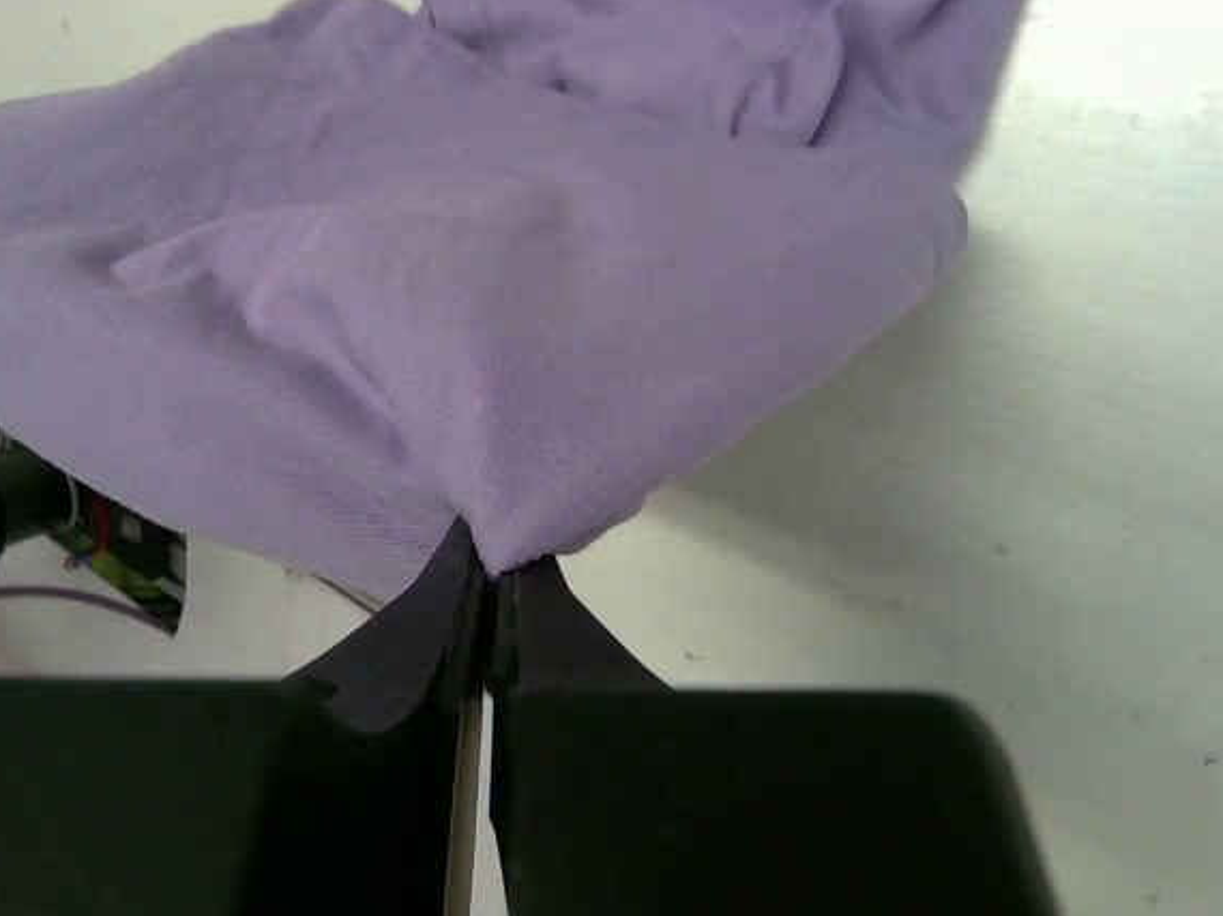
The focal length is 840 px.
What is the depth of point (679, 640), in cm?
35.6
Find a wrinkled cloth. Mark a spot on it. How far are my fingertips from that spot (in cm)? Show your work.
Where the fingertips would meet: pixel (503, 529), depth ≈ 14.9 cm
Wrinkled cloth: pixel (788, 26), depth ≈ 26.7 cm
Forward = object depth - fingertip depth = 26.7 - 14.9 = 11.8 cm
Right of the fingertips ≈ 8.6 cm
Down from the fingertips ≈ -14.8 cm
Total distance = √(forward² + right² + down²) = √(11.8² + 8.6² + (-14.8)²) = 20.8 cm
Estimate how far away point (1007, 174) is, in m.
0.253
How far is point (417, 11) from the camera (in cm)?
34.0
